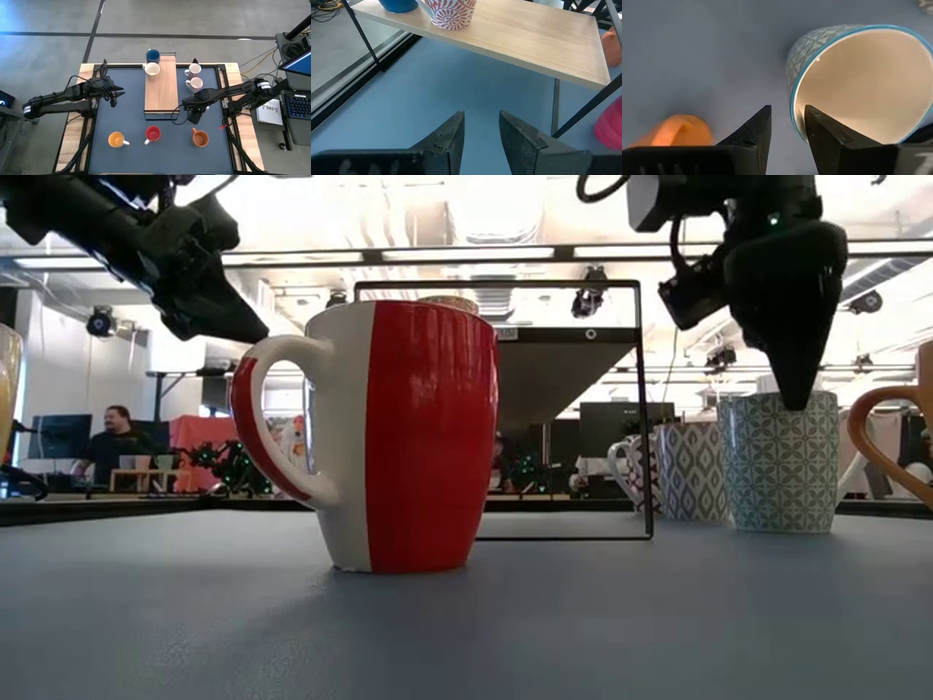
1. Quick one: gripper-relative move to the teal-patterned mug at pixel <855, 83>, all three components, in mm? Number only. Use signs: + is left and up and forward.
-57, 12, 33
